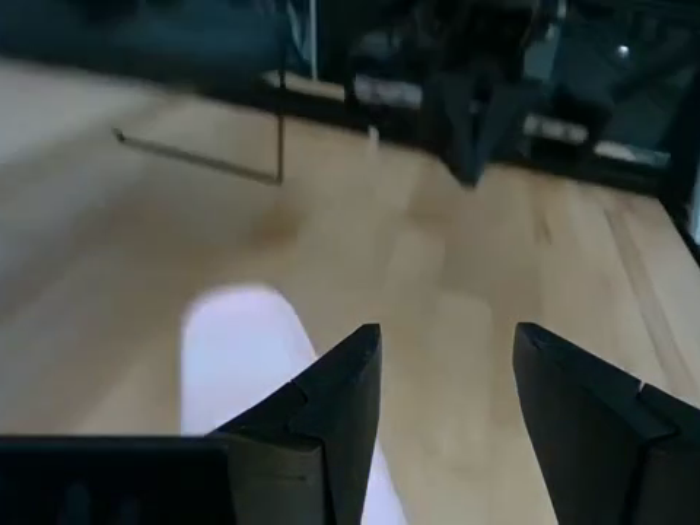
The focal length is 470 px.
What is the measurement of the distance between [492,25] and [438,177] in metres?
0.30

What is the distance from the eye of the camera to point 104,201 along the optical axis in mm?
476

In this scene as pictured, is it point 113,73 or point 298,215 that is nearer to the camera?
point 113,73

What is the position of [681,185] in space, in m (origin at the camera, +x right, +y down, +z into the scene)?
(0.445, -0.103, 0.591)

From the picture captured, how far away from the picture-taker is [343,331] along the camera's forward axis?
362mm

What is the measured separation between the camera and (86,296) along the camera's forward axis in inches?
14.46

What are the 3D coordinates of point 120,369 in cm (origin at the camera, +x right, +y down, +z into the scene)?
(-14.5, 6.9, 31.4)

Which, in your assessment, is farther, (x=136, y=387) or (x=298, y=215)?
(x=298, y=215)

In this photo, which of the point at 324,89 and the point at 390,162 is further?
the point at 324,89

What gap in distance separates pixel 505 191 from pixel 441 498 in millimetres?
431

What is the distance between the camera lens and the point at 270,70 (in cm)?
33.9

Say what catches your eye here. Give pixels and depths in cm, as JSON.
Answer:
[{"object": "pink slide", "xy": [239, 358], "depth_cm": 29.8}]

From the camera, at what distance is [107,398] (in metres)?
0.30

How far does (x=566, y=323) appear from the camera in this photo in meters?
0.40

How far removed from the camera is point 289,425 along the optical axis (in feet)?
0.21

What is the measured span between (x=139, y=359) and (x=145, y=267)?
102mm

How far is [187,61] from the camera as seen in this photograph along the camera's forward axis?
11.96 inches

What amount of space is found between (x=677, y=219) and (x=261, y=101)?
0.61 metres
